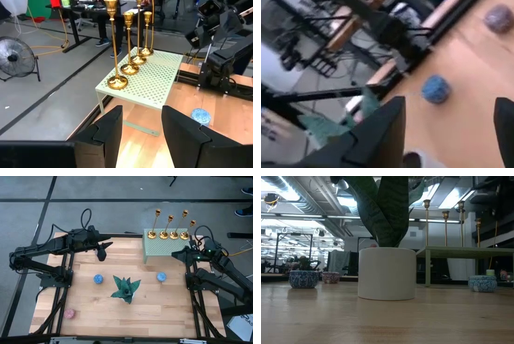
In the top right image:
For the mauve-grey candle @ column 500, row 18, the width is 5.9 centimeters.
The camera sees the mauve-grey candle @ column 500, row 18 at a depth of 58.9 centimeters.
